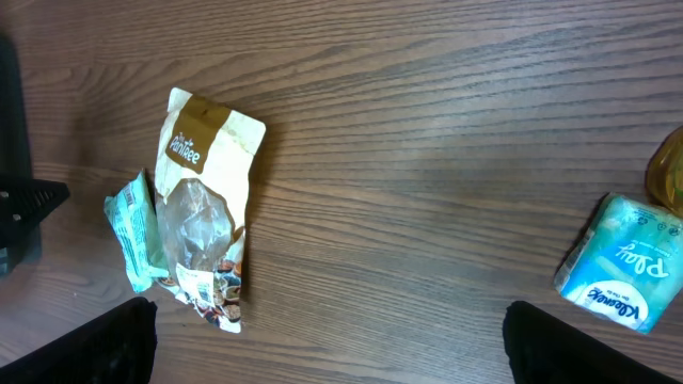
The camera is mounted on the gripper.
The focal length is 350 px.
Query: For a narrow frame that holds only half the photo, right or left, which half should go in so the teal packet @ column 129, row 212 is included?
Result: Left
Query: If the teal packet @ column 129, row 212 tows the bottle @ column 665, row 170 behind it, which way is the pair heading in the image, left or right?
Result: Left
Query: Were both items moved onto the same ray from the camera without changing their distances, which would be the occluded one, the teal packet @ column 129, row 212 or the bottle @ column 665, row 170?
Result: The teal packet
